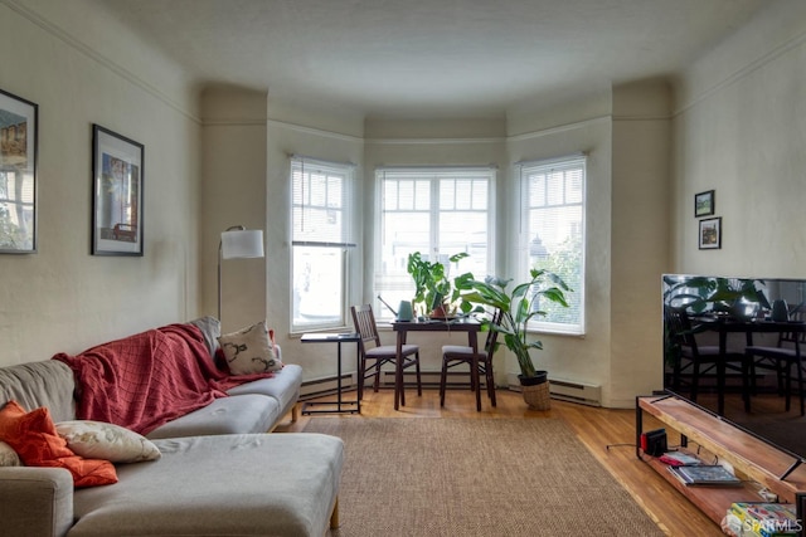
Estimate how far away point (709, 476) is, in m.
2.914
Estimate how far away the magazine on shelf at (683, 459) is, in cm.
318.6
